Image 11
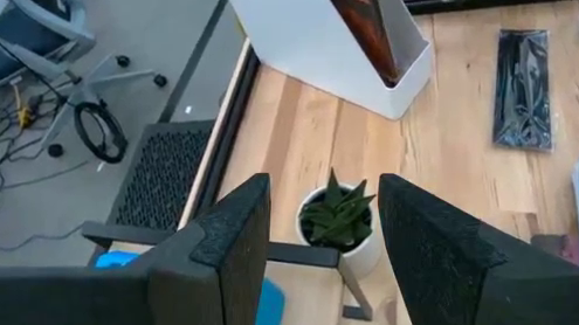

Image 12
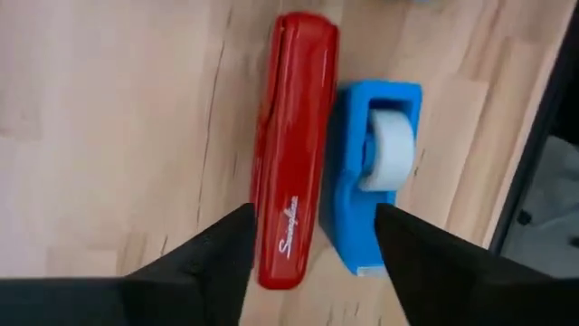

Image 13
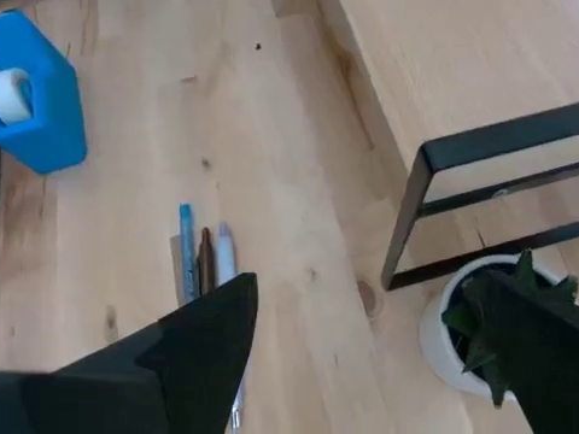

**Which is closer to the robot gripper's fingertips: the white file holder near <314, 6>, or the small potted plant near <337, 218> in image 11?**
the small potted plant

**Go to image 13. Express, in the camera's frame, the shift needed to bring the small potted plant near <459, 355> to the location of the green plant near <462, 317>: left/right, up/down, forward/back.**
right by 0.2 cm / up by 1.9 cm / forward by 0.2 cm

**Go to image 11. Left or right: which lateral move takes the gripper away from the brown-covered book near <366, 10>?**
left

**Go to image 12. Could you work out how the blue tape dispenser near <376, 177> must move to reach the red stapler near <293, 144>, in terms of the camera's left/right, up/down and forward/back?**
left by 4.9 cm / up by 1.8 cm / back by 0.9 cm

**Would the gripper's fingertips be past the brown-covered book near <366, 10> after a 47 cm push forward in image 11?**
yes

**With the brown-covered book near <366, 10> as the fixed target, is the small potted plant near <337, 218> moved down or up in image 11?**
up

